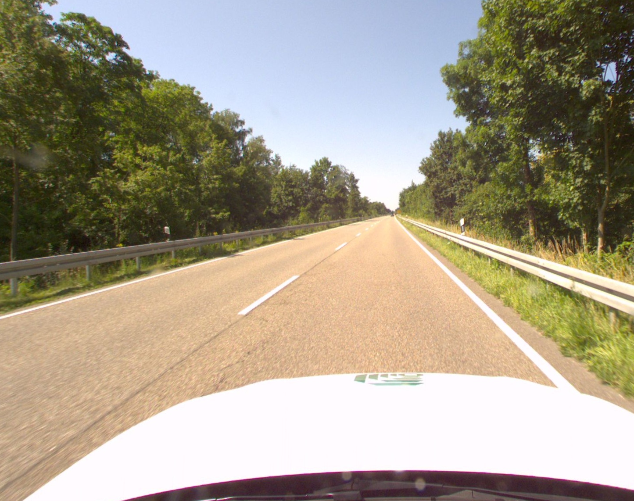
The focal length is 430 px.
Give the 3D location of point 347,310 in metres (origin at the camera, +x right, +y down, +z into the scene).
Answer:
(0.54, 0.94, 6.94)

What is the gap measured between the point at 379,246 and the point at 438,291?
11.5 metres

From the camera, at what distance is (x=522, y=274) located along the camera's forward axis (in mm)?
8106

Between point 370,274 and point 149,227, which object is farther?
point 149,227

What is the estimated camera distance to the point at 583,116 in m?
10.6

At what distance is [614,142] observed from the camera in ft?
41.8

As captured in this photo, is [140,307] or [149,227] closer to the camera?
[140,307]

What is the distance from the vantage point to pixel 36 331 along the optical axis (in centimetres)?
677

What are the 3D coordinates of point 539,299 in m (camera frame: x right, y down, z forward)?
(3.25, 0.72, 5.85)

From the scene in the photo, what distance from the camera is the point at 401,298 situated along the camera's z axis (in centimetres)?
763

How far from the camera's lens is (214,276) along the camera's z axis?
11820 millimetres

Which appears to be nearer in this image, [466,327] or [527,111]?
[466,327]

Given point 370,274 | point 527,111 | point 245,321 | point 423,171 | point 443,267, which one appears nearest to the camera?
point 245,321

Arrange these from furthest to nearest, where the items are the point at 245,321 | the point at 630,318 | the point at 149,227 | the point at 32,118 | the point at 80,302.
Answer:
1. the point at 149,227
2. the point at 32,118
3. the point at 80,302
4. the point at 245,321
5. the point at 630,318

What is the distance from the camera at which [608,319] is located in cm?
443

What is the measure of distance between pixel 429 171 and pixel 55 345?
4148cm

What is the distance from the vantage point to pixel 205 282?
10.7 metres

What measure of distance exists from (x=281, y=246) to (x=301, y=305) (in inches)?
594

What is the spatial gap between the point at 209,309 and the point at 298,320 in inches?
73.6

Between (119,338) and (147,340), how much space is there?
48 cm

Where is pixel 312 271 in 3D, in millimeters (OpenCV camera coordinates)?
(-48, 550, 11797)

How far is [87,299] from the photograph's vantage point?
912cm

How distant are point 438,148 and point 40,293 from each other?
3962cm
